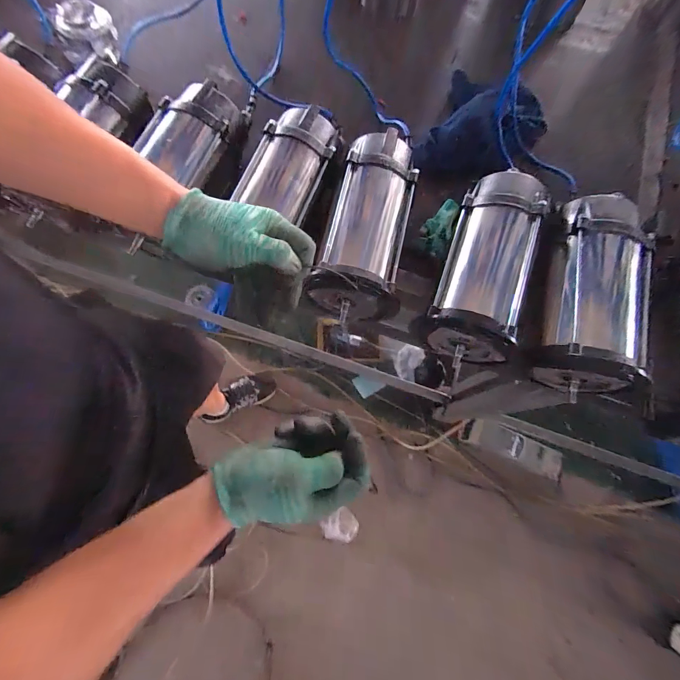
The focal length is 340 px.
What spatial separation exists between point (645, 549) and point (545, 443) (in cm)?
52.5

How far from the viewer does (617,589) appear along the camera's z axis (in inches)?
45.24

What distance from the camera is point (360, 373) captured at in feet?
3.914

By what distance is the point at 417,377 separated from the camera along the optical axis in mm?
1321

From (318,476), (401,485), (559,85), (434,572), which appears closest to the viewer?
(318,476)

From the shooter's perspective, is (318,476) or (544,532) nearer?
(318,476)

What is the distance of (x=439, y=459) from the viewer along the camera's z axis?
4.085 ft

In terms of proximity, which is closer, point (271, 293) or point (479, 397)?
point (479, 397)

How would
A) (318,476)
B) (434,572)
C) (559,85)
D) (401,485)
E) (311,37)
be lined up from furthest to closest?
(401,485), (434,572), (311,37), (559,85), (318,476)

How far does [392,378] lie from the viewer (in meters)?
1.132

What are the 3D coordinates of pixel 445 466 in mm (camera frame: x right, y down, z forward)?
(382, 457, 1243)

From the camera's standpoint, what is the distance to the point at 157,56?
3.479 feet

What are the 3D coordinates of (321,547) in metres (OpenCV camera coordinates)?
(-0.064, 0.726, 1.202)

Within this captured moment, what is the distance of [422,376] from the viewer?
51.72 inches

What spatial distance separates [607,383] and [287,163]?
52.9 cm

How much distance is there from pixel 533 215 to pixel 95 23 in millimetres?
872

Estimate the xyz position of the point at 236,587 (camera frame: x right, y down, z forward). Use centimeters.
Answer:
(-33.7, 80.8, 111.7)

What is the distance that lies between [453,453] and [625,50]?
3.639 ft

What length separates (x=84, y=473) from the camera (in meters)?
0.345

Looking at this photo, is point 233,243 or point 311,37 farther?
point 311,37

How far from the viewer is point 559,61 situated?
704mm

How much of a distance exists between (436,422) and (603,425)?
21.37 inches

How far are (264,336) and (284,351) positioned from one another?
16.3cm
